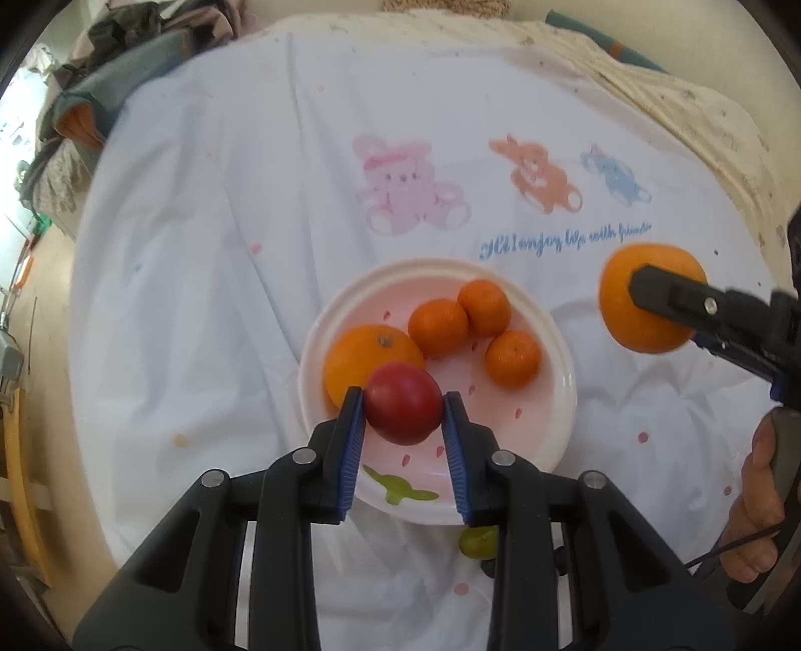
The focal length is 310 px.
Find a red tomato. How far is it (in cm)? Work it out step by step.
Position in the image: (404, 407)
Opposite edges: (373, 373), (431, 432)
Span in pixels = √((431 - 373)² + (432 - 373)²) = 83 px
True span ≈ 3.1 cm
Depth = focal length · true span / span in pixels = 310 · 3.1 / 83 = 11.6 cm
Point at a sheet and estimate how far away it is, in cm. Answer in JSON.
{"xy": [265, 186], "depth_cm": 27.3}
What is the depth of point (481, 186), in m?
0.31
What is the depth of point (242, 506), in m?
0.06
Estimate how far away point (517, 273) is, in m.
0.26
